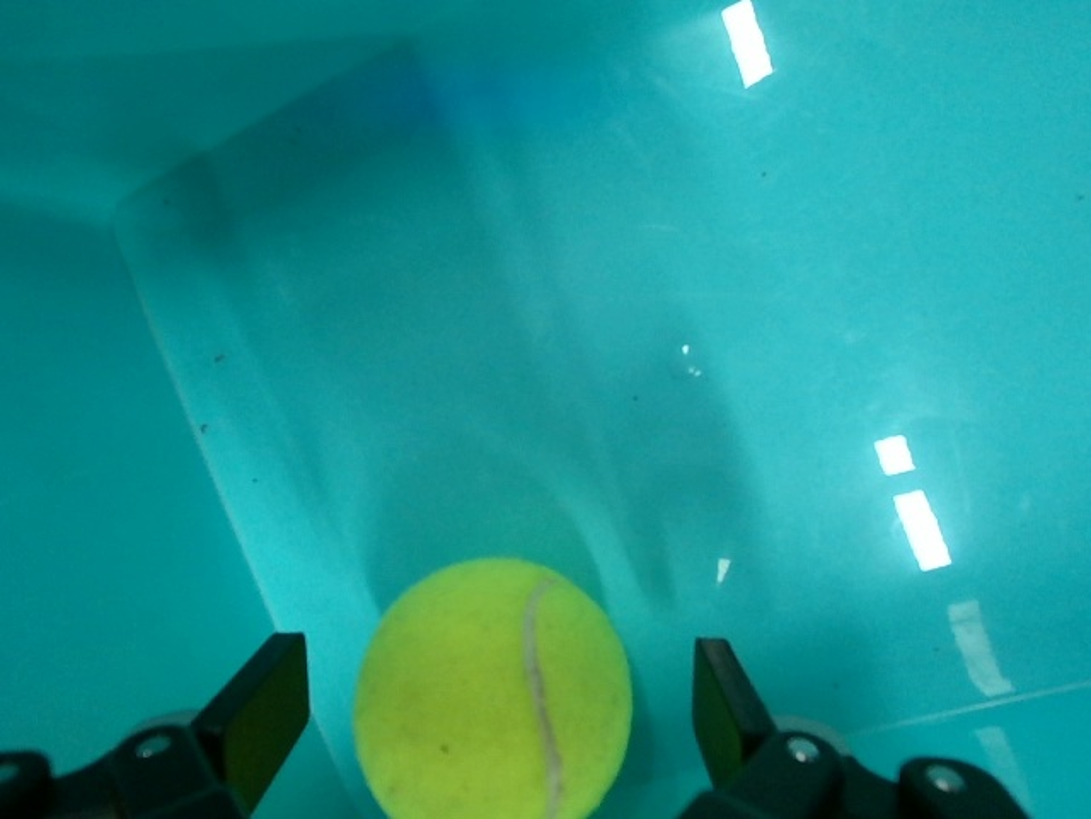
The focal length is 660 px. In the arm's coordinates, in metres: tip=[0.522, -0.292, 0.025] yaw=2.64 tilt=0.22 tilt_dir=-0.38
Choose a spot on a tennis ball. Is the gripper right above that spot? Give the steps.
Tennis ball: at (495, 691)
Going straight down, the gripper lands at: (506, 652)
Offset right in the picture ≈ 0.005 m
Offset up in the picture ≈ 0.005 m (measured in the arm's xy plane; from this camera angle, the point appears below the landing spot)
Picture right, in the arm's axes = (cos(yaw), sin(yaw)) = (cos(2.64), sin(2.64)) = (-0.877, 0.481)
Picture up, in the arm's axes = (-sin(yaw), cos(yaw)) = (-0.481, -0.877)
Move = offset right × picture right + offset up × picture up = 0.005 × (-0.877, 0.481) + 0.005 × (-0.481, -0.877) = (-0.007, -0.002) m
Target = tip + move = (0.522, -0.292) + (-0.007, -0.002) = (0.515, -0.294) m
Distance to move = √((-0.007)² + (-0.002)²) = 0.007 m
Lined up (within 0.02 m)? 0.007 < 0.02, so yes
